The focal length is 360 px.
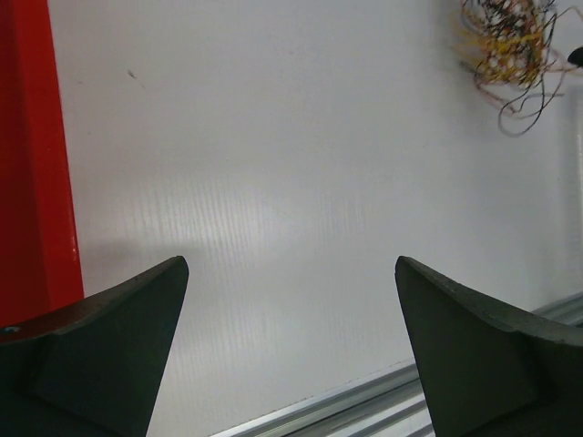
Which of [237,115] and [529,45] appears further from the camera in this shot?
[529,45]

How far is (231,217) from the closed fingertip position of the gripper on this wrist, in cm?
14.0

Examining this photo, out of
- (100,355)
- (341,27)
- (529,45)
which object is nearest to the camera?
(100,355)

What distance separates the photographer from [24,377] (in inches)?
2.47

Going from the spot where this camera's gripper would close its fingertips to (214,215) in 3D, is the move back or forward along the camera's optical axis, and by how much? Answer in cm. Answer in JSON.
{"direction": "forward", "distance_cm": 12.7}

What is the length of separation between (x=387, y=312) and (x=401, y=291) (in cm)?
23.4

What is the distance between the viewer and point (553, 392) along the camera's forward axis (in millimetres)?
57

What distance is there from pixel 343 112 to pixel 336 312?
189mm

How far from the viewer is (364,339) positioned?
346 millimetres

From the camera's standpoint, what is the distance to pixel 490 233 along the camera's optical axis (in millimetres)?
435

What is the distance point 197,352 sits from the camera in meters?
0.270

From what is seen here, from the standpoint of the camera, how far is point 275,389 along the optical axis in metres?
0.302

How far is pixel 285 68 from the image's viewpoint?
30.5 cm

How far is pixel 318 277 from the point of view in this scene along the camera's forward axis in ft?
1.049

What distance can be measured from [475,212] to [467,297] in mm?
379

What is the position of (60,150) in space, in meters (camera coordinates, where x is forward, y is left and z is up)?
(0.166, 0.101, 0.036)

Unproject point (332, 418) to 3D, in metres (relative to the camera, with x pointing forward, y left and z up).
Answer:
(0.335, -0.053, -0.182)

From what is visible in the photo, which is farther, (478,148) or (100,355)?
(478,148)

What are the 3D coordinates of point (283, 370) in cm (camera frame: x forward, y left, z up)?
(30.5, -0.5, -12.3)

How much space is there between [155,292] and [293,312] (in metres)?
0.205

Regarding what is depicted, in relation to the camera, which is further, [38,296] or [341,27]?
[341,27]

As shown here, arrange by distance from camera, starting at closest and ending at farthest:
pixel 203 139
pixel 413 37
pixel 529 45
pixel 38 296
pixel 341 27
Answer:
pixel 38 296
pixel 203 139
pixel 341 27
pixel 413 37
pixel 529 45

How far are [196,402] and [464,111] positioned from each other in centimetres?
41.7

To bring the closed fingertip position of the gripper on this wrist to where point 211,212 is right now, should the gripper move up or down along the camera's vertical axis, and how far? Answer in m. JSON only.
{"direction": "up", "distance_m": 0.029}

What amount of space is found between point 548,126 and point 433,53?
0.250 metres

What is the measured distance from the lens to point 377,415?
1.168 ft

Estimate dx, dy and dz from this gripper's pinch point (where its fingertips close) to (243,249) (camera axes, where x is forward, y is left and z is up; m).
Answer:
(0.138, 0.026, -0.001)
